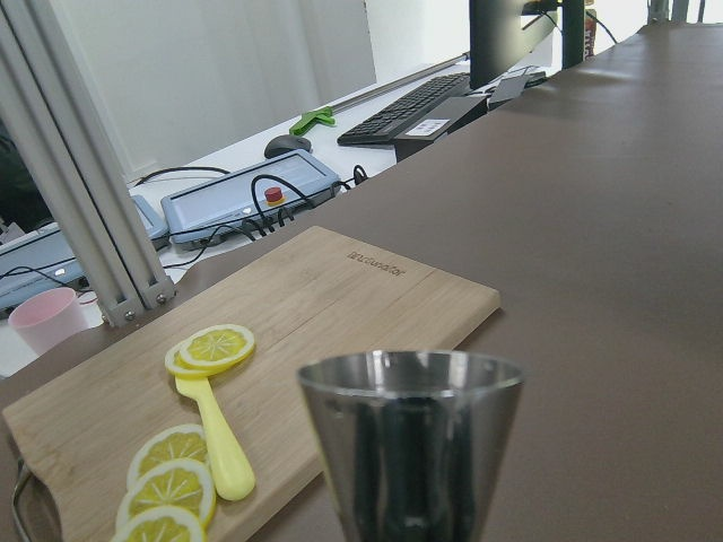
Work out how far the spot at pixel <124, 490> is from the spot at pixel <432, 318>. Report lengths in mm. Digits only.
240

What is the distance between the spot at pixel <197, 252> and the spot at pixel <112, 81>, measured point to point (mm)? Digits only.
1831

How far do you reckon the spot at pixel <400, 139> is from the spot at pixel <546, 512> (mm)? Digits only.
740

What distance separates the spot at pixel <400, 139> from the camera (mm)? Digits only.
925

Going by depth from the camera, is the spot at pixel <432, 318> the nearer one relative to the spot at pixel <197, 252>?
Yes.

How far does the spot at pixel <546, 512> lie from the point of view of this shot (mm)? Digits only.
282

Tell me how far into the scene the spot at pixel <124, 490> sits, measured from the camera. Report lengths in mm. Digits only.
323

